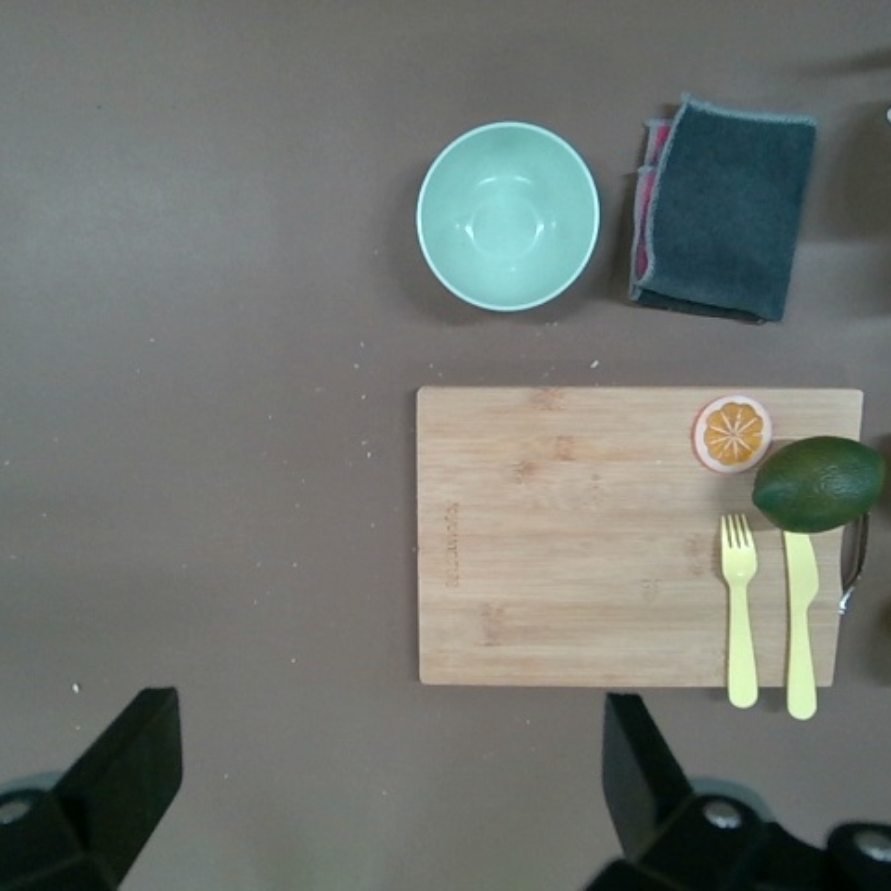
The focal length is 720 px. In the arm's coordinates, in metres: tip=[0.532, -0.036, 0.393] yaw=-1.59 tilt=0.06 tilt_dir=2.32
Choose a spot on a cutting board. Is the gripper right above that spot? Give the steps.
Cutting board: pixel (593, 539)
Where the gripper would land: (447, 449)
Gap right in the picture ≈ 0.110 m
Gap up in the picture ≈ -0.071 m
Picture right, in the arm's axes = (cos(yaw), sin(yaw)) = (cos(-1.59), sin(-1.59)) = (-0.019, -1.000)
Picture up, in the arm's axes = (-sin(yaw), cos(yaw)) = (1.000, -0.019)
Move = gap right · picture right + gap up · picture up = 0.110 · (-0.019, -1.000) + (-0.071) · (1.000, -0.019) = (-0.073, -0.109) m
Goal = tip + move = (0.532, -0.036) + (-0.073, -0.109) = (0.459, -0.145) m
Distance to move = √((-0.073)² + (-0.109)²) = 0.131 m
Lined up (within 0.02 m)? 0.131 ≥ 0.02, so no
